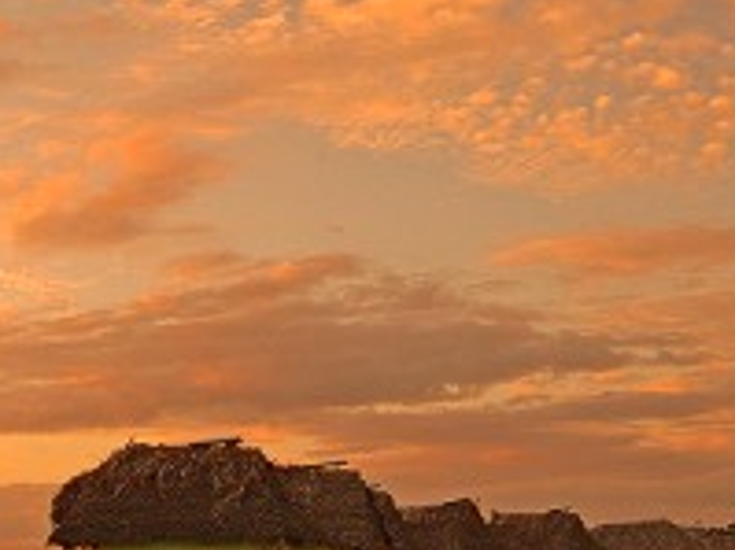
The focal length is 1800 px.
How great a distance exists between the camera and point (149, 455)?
52.8 meters

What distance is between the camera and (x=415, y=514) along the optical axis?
77.1 meters

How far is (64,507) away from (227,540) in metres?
6.03

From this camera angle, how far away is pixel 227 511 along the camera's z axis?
49621mm

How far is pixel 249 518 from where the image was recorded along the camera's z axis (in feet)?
162

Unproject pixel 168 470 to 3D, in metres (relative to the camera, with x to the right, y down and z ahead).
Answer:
(-5.73, 5.61, 51.67)

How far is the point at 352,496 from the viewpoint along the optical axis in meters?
63.6

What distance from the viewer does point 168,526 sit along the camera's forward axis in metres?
49.6

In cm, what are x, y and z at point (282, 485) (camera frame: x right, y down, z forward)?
(-255, 626, 5378)

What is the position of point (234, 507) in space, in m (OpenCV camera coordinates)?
(-3.68, 6.41, 49.78)

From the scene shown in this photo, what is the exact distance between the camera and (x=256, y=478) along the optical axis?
2013 inches

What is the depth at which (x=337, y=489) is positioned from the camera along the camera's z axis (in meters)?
63.3

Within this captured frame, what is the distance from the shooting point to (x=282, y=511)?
50983 millimetres
